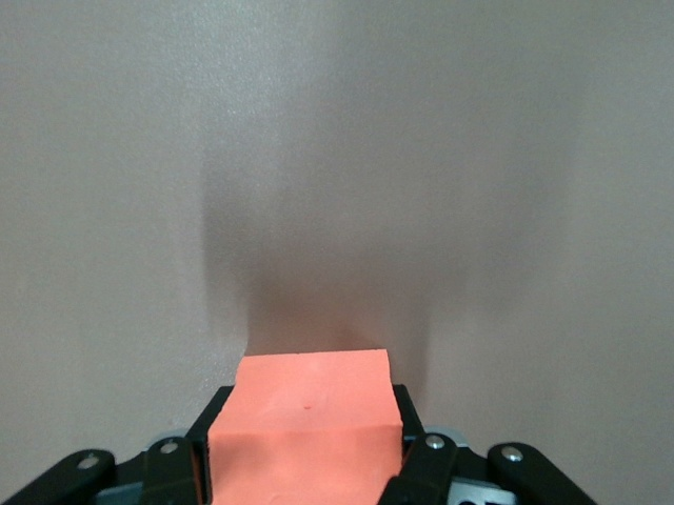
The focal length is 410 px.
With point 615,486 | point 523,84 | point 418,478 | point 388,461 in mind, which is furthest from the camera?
point 615,486

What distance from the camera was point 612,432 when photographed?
0.607 ft

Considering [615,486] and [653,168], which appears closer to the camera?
[653,168]

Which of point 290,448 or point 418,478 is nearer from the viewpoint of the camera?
point 418,478

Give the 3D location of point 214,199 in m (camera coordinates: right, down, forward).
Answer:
(-0.050, -0.022, 0.163)

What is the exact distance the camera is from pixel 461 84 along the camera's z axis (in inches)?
6.21

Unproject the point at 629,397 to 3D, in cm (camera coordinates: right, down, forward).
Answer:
(13.1, 6.5, 18.2)

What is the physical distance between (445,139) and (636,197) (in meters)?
0.084

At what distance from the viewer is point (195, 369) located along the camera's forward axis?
0.572ft

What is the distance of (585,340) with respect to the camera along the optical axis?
0.177m

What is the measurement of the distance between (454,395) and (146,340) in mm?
135

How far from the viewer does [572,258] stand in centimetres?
17.0

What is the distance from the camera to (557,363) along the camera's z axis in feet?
0.586

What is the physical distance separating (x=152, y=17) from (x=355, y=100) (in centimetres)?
8.2

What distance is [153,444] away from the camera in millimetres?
114

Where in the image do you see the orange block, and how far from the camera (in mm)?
(308, 426), 120 mm

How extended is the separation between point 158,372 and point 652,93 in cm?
23.2

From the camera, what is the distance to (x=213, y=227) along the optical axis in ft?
0.540
